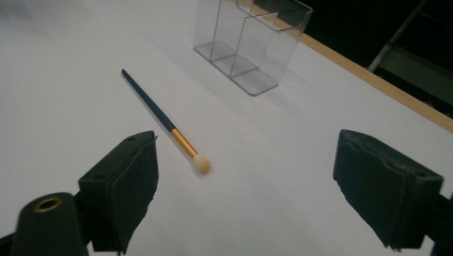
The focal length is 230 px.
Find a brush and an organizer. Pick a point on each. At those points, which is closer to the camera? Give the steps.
Brush: pixel (202, 162), depth ≈ 19.9 cm
Organizer: pixel (249, 30), depth ≈ 24.7 cm
Depths: 19.9 < 24.7
Closer: brush
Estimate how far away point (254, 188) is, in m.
0.203
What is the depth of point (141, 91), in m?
0.249
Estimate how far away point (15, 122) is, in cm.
19.6
